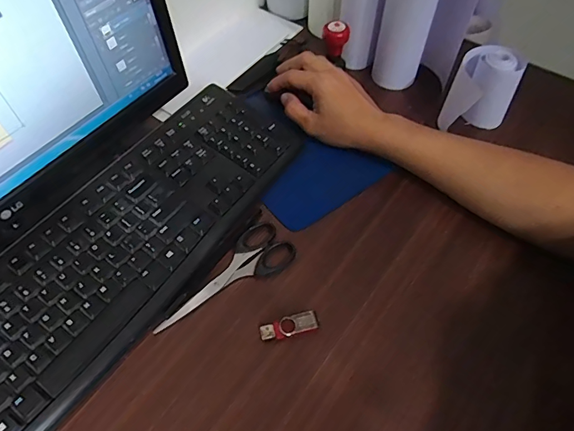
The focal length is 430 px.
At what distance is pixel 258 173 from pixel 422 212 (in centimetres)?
19.0

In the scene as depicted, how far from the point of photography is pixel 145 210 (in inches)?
17.27

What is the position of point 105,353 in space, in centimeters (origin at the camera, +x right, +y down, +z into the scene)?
(-16.0, 12.2, 37.7)

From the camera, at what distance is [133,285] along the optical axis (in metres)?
0.401

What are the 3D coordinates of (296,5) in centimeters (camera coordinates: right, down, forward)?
(1.5, -32.5, 66.2)

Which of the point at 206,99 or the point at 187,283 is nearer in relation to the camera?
the point at 187,283

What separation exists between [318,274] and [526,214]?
215 mm

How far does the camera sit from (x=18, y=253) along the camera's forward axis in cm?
40.3

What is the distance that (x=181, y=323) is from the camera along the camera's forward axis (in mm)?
397

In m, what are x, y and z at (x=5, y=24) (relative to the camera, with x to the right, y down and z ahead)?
(-0.200, -0.135, 0.303)

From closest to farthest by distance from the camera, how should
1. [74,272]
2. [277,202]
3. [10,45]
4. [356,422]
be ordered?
[10,45] → [356,422] → [74,272] → [277,202]

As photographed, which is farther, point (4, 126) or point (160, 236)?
point (160, 236)

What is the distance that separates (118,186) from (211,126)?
127 millimetres

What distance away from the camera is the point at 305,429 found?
35.5 centimetres

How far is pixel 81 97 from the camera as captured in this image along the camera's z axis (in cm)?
37.8

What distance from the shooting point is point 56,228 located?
1.375 feet

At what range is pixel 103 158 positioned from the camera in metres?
0.493

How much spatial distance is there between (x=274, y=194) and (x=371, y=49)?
256 mm

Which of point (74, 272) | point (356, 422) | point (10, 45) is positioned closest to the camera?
point (10, 45)

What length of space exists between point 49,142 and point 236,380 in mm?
263

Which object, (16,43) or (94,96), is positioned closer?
(16,43)

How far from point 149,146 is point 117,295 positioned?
0.570 ft

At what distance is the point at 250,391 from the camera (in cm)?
36.8
